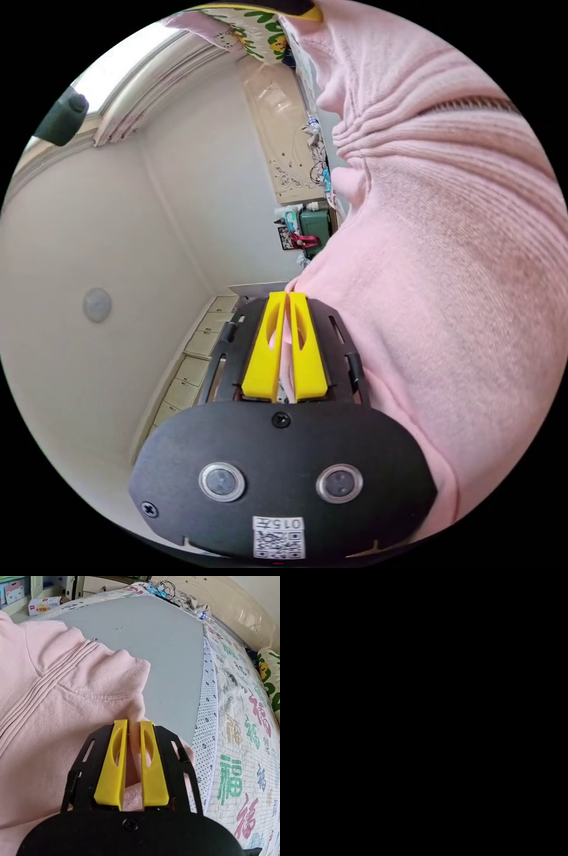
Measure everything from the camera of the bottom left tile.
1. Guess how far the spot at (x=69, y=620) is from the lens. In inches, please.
Depth: 12.8 in.
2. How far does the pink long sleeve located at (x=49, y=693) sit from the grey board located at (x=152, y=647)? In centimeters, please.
Somewhere around 31.2 cm.
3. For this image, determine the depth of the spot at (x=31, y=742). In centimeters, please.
It's roughly 13.8 cm from the lens.
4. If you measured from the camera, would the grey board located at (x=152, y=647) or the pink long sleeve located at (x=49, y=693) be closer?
The pink long sleeve, I think.
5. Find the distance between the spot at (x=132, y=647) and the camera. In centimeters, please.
Maybe 33.0 cm.
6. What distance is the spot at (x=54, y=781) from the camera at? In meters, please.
About 0.131 m.
